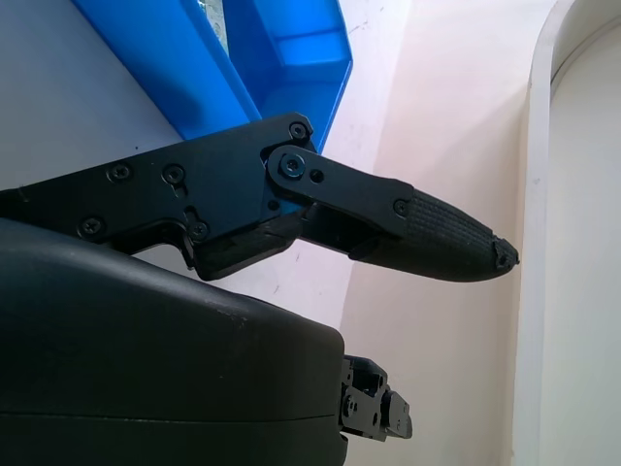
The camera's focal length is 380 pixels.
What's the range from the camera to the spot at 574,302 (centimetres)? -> Roughly 42.4 centimetres from the viewpoint.
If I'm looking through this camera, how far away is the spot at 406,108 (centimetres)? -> Approximately 59.6 centimetres.
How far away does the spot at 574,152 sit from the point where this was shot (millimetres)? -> Its depth is about 469 millimetres.
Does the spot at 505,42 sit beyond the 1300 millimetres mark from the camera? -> No
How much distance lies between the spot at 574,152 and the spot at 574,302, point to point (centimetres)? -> I'd say 18.6 centimetres.
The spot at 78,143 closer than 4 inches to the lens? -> No
